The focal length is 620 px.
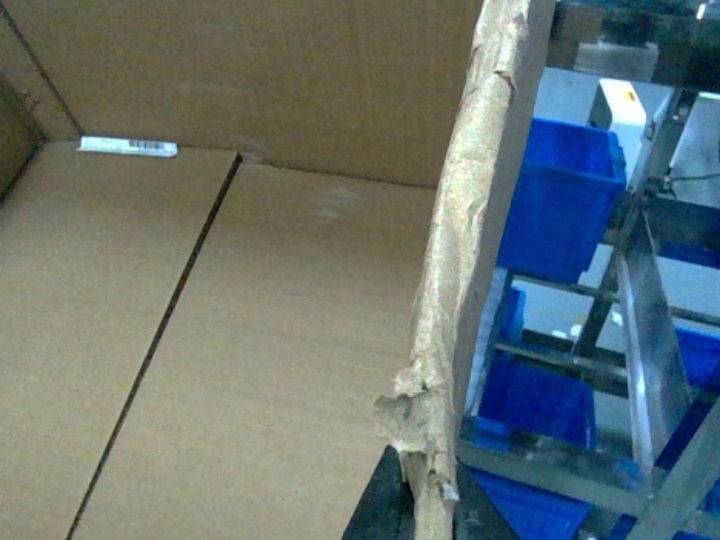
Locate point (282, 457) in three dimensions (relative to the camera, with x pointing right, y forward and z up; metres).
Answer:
(-0.035, 0.271, -0.084)

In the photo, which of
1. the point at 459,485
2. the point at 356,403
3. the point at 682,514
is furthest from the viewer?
the point at 682,514

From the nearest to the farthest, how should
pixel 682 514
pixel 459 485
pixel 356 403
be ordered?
pixel 459 485, pixel 356 403, pixel 682 514

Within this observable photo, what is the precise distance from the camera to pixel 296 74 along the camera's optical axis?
1.003 ft

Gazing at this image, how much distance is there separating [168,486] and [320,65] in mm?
206

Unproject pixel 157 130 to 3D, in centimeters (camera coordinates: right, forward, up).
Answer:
(-12.1, 37.4, 8.3)

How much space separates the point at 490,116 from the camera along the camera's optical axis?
10.4 cm

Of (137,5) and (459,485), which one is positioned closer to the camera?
(459,485)

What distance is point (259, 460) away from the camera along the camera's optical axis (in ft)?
0.890

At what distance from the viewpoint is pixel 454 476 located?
7.7 cm

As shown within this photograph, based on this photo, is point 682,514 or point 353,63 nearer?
point 353,63

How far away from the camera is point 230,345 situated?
1.001 feet

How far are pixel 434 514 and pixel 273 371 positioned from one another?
0.229 meters

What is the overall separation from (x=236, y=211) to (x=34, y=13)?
0.138 meters

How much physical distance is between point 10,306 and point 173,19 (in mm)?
174

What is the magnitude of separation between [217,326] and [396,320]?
0.090 meters

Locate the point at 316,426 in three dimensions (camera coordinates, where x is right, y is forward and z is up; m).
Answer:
(-0.020, 0.278, -0.072)

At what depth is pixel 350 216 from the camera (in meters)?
0.342

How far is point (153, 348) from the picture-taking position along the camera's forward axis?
1.011 feet

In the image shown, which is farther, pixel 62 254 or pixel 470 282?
pixel 62 254

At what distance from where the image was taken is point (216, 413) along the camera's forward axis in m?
0.285

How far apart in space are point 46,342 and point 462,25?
25.2 centimetres

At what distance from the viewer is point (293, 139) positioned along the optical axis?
0.347 meters
